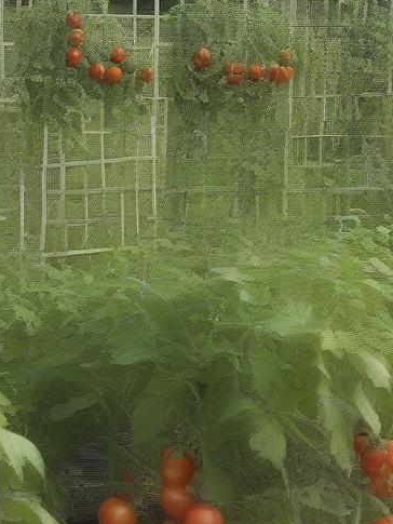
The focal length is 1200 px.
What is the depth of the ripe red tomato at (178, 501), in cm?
290.6
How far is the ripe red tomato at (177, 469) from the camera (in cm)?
291.0
